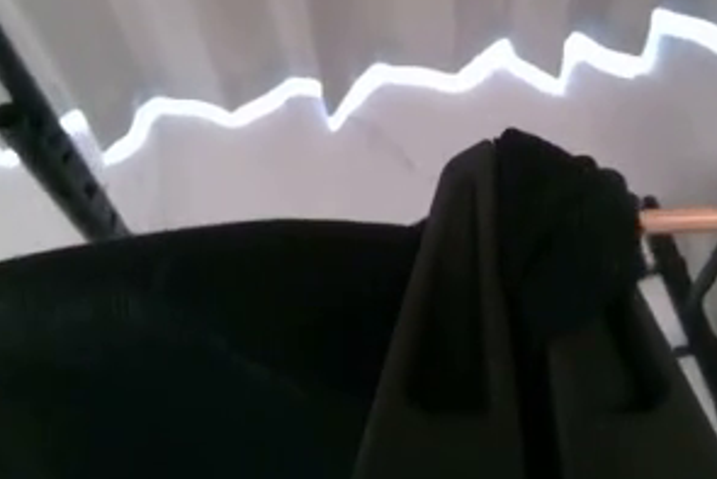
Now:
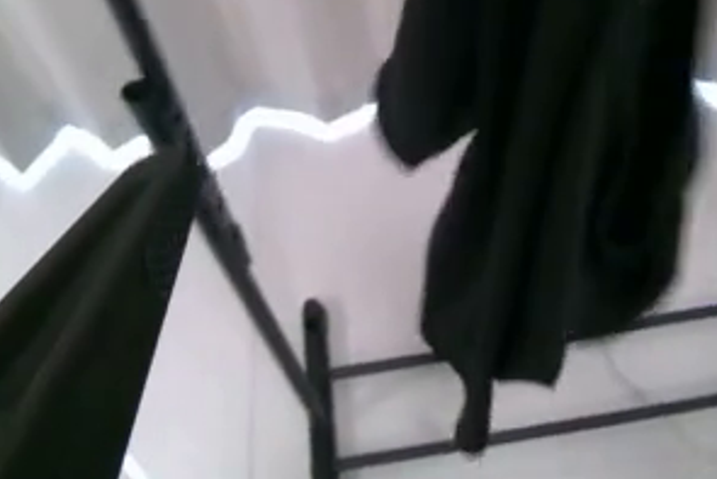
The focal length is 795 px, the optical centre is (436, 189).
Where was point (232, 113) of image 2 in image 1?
[130, 103]
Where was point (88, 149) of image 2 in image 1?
out of view
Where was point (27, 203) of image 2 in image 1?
out of view
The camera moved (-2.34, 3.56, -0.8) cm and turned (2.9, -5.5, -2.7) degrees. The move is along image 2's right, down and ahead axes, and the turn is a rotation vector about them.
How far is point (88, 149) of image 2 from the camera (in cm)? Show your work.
Match in image 1: out of view, so can't triangulate
Estimated depth ≈ 151.2 cm
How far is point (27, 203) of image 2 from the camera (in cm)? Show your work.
Match in image 1: out of view, so can't triangulate
Estimated depth ≈ 145.2 cm
